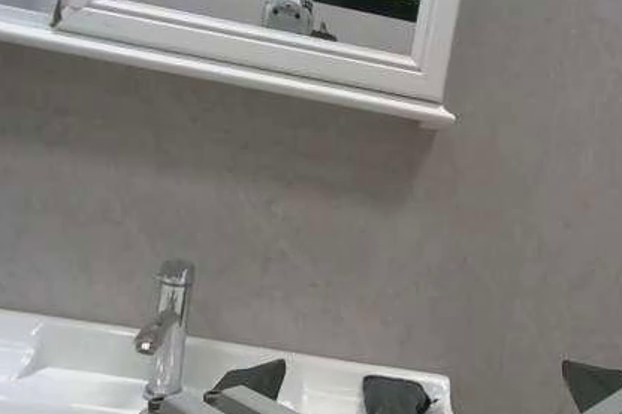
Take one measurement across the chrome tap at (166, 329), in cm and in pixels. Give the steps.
Actual size ≈ 4.8 cm
Opposite edges: (143, 327), (185, 331)
Size in the image = √((185 − 143)² + (331 − 327)²) = 42 px
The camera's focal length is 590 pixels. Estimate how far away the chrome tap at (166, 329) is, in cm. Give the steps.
Depth = focal length × actual size ÷ size in the image = 590 × 4.8 ÷ 42 = 67.4 cm
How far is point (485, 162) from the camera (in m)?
0.771
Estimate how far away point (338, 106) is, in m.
0.749
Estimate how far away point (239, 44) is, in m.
0.620
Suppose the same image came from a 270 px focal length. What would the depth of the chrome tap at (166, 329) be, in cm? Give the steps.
Depth = focal length × actual size ÷ size in the image = 270 × 4.8 ÷ 42 = 30.9 cm
